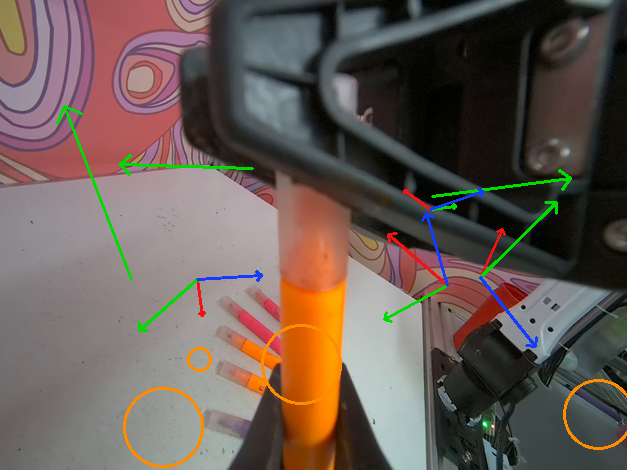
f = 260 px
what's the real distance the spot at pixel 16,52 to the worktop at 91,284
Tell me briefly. approx 340 millimeters
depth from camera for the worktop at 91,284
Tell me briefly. Around 328 millimeters.
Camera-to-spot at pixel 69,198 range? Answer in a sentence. Its depth is about 428 millimeters.
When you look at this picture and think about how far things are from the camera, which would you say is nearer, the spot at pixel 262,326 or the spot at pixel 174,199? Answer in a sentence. The spot at pixel 262,326 is nearer.
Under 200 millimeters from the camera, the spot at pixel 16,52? No.
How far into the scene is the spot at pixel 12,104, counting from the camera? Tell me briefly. About 384 millimeters from the camera.
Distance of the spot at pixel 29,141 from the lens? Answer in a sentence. It's about 421 millimeters away.
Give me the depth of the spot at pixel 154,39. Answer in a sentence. It's about 517 millimeters away.
